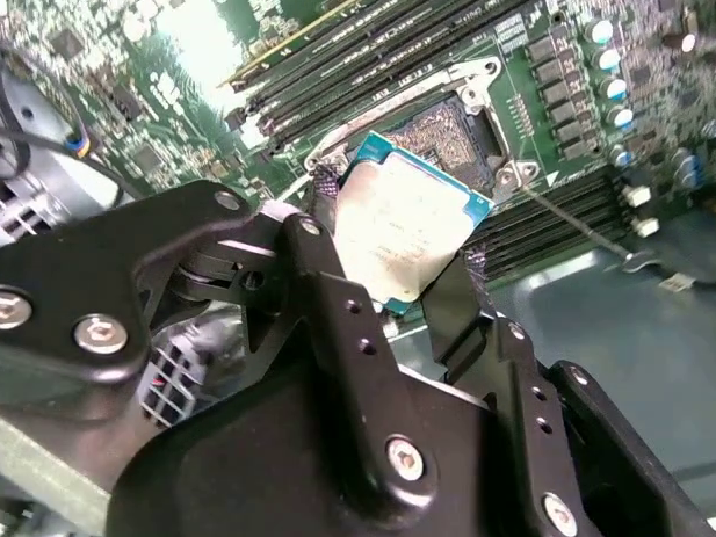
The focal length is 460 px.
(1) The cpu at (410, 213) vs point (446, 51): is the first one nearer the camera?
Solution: yep
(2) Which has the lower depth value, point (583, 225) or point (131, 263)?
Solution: Point (131, 263) is the nearer one.
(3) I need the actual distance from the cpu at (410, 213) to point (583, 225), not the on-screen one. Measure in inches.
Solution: Looks like 5.8 in.
